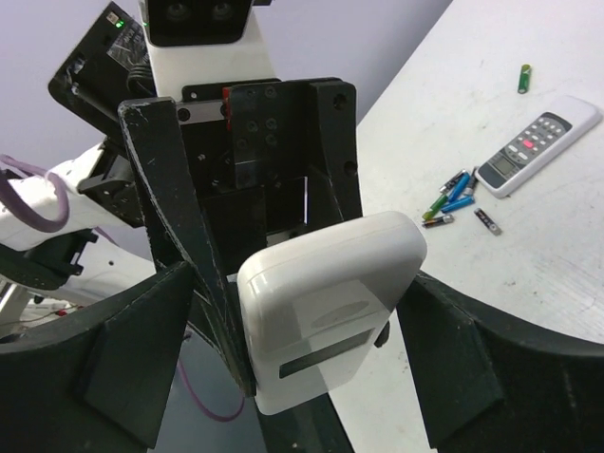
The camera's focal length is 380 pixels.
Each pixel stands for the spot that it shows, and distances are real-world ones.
The direct distance between the spot at (376, 163) and the spot at (433, 417) works out to 59.1 cm.
Depth-wise, of the spot at (433, 417) and the spot at (255, 205), the nearer is the spot at (433, 417).
As the crow flies, the spot at (63, 345) to the spot at (255, 205) is 13.2 cm.
The spot at (376, 163) appears at a camera distance of 66.7 cm.
